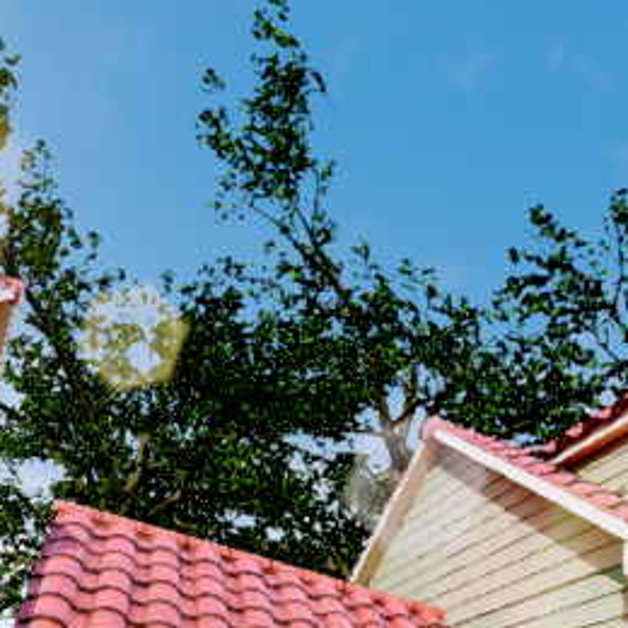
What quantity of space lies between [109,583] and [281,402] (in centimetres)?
1012

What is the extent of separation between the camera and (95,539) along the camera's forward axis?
8711mm

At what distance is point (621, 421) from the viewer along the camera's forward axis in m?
8.79

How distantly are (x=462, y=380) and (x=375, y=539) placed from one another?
1073 centimetres

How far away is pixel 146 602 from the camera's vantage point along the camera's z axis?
7.69 meters

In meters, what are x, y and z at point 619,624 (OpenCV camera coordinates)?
(2.84, 2.94, 7.19)

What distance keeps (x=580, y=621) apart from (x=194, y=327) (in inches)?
665

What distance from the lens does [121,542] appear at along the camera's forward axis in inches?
342

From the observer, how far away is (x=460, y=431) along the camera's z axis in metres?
11.4

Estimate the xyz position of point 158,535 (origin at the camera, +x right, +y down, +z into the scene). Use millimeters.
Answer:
(-1971, 2814, 9332)

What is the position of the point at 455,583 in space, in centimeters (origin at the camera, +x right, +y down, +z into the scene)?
(188, 367, 1021)

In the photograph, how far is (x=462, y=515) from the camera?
10702 millimetres

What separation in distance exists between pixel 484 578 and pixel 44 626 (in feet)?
18.1

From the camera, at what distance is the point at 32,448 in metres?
45.0

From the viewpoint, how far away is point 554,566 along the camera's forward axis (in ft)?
27.6

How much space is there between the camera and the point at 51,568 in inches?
297
